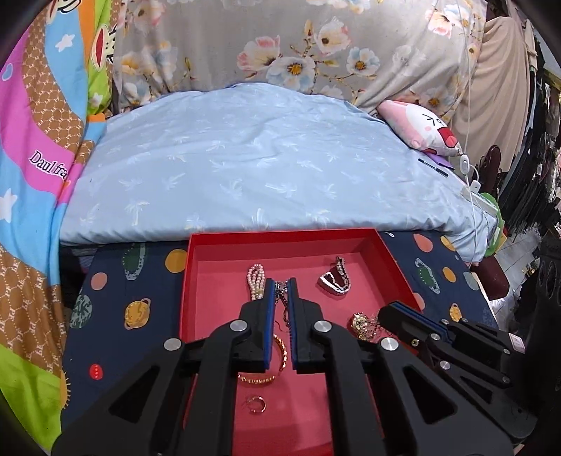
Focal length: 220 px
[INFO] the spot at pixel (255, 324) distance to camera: 0.082 m.
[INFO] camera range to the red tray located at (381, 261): 0.263 m.
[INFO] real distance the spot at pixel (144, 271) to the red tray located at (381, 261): 0.311 m.
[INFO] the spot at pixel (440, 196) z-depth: 0.457 m.
